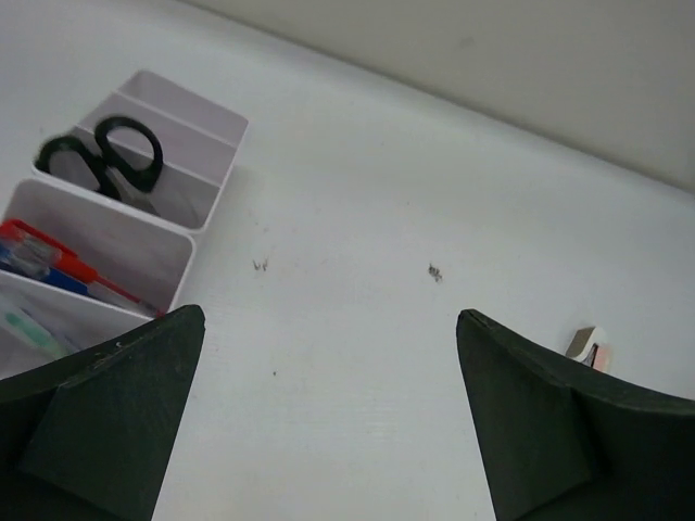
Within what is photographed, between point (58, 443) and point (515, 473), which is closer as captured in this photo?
point (58, 443)

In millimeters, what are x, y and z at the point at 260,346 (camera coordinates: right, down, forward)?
(-73, 70, 372)

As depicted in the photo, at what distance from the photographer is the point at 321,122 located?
0.48 meters

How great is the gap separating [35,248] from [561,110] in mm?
650

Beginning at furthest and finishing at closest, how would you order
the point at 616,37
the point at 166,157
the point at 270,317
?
the point at 616,37 → the point at 270,317 → the point at 166,157

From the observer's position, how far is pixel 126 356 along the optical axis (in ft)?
0.32

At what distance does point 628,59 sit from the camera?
51.8 centimetres

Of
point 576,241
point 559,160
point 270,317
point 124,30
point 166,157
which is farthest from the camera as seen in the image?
point 559,160

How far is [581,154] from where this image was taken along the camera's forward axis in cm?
68.0

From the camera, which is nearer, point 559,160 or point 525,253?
point 525,253

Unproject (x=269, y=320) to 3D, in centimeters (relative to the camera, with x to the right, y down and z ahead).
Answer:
(-6.6, 4.8, 38.3)

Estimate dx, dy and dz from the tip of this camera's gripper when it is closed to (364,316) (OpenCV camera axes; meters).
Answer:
(0.026, 0.032, 0.275)

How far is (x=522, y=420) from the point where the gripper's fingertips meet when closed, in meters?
0.07

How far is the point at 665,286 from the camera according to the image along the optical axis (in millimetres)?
658

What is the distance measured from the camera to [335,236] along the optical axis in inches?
17.32

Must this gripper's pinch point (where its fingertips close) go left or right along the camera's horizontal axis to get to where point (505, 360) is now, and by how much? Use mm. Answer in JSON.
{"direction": "right", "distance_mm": 45}

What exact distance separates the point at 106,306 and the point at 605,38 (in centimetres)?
58.2

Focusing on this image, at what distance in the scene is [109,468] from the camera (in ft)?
0.30

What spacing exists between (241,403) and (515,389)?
294mm

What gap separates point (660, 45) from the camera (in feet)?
1.63

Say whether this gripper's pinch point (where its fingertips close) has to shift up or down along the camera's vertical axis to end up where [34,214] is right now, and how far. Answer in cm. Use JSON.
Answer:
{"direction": "up", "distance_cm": 4.6}

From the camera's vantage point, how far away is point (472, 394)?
5.11 inches

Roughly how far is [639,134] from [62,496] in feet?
2.66

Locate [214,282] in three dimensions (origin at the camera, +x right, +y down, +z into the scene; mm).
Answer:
(-113, 14, 374)

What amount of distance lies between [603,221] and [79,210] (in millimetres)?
683

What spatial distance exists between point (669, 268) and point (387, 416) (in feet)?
1.89

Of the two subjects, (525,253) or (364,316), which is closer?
(364,316)
